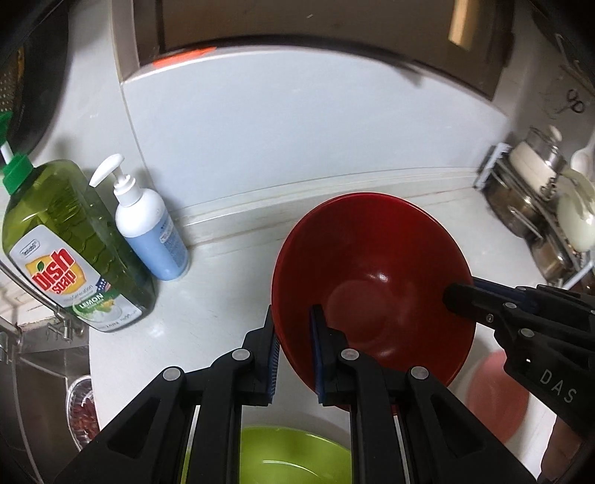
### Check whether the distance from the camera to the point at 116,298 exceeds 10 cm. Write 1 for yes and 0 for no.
1

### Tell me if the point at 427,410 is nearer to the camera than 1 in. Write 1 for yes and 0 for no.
0

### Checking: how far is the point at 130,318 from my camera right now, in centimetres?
22.1 cm

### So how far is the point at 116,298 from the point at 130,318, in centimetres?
4.9 cm

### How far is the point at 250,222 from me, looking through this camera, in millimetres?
329 mm

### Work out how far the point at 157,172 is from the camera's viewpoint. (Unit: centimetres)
22.1 cm

